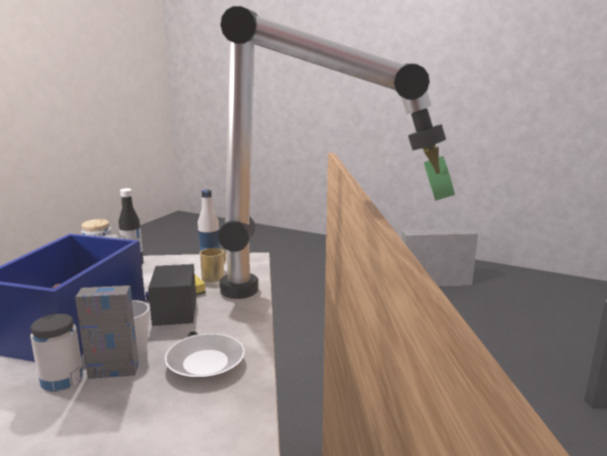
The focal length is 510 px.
Question: Range to pixel (240, 292), in cm? Reply in plain English.
Answer: Estimated at 134 centimetres.

Question: Measure how far pixel (234, 183) and the plate seen at (204, 355) are from each other. In cm, please. Reply in plain English.
Answer: Estimated: 42 centimetres.

Question: how far between the mug seen at (212, 264) and the jar seen at (56, 352)
In cm, please. Reply in plain English.
Answer: Approximately 54 centimetres.

Question: What's the range from the camera to pixel (155, 327), in cm? Reply in plain English.
Answer: Estimated at 121 centimetres.

Question: So how far away from us is pixel (234, 183) in this picture, in cm? Reply in plain English.
Answer: Roughly 127 centimetres.

